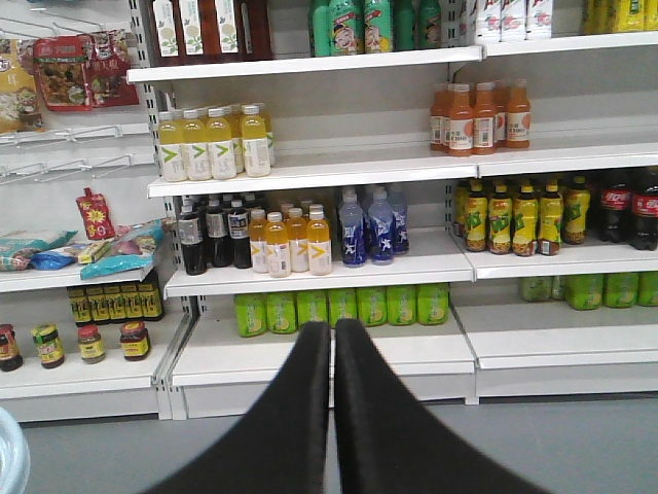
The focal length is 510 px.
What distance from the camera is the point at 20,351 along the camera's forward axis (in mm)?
1661

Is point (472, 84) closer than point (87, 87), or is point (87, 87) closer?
point (472, 84)

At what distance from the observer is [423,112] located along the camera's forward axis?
161.8 cm

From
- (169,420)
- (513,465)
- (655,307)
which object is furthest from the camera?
(655,307)

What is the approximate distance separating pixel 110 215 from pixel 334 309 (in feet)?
2.70

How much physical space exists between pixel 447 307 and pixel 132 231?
107.0 cm

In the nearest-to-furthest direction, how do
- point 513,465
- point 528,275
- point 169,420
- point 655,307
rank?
point 513,465
point 528,275
point 169,420
point 655,307

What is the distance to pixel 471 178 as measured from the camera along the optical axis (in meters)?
1.58

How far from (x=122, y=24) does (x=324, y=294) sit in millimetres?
1035

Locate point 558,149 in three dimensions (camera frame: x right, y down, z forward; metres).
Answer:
(0.663, -0.234, 1.465)

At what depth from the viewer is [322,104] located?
63.00 inches

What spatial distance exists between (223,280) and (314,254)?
0.920 ft

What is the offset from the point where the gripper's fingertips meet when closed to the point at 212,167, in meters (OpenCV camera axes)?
(-0.312, -0.204, 1.259)

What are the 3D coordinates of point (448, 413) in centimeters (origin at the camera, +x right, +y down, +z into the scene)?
(35.8, 53.7, 150.8)

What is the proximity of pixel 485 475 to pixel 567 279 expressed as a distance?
1.80m

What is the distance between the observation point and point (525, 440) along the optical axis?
139.0 centimetres

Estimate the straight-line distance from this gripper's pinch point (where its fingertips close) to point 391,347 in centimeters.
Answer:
149.0

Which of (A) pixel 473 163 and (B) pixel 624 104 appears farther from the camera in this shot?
(B) pixel 624 104

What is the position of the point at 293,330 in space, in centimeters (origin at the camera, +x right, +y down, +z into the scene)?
(-10.9, 32.3, 164.5)

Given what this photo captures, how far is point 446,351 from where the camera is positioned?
4.985ft

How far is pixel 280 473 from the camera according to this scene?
62 mm

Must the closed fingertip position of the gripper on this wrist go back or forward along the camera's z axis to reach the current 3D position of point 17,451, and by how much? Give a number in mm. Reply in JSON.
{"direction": "forward", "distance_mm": 203}

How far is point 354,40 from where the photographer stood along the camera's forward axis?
129.4cm

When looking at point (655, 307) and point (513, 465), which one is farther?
point (655, 307)

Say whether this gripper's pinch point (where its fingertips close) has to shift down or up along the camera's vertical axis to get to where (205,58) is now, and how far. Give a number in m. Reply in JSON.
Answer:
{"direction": "up", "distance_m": 0.475}

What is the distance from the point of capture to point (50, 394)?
1.50 metres

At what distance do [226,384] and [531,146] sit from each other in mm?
1151
